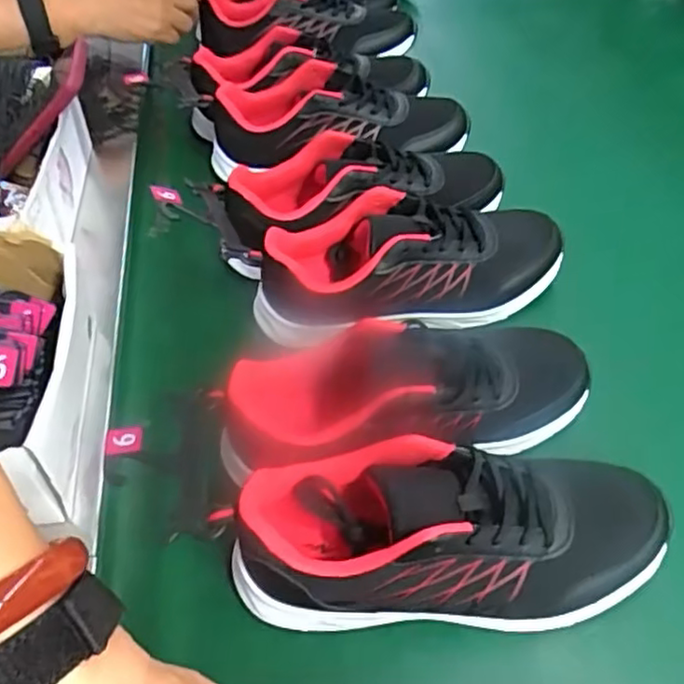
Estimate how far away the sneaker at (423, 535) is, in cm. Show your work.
Edge pixels: (235, 532), (668, 537)
True size across the view ≈ 25.5 cm
Apparent size = √((668 − 235)² + (537 − 532)²) = 433 px
Focal length ≈ 660 px
Distance = focal length × true size / apparent size = 660 × 25.5 / 433 = 38.9 cm
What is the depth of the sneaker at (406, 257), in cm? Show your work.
Edge pixels: (260, 273), (562, 239)
True size across the view ≈ 25.0 cm
Apparent size = √((562 − 260)² + (273 − 239)²) = 304 px
Distance = focal length × true size / apparent size = 660 × 25.0 / 304 = 54.3 cm
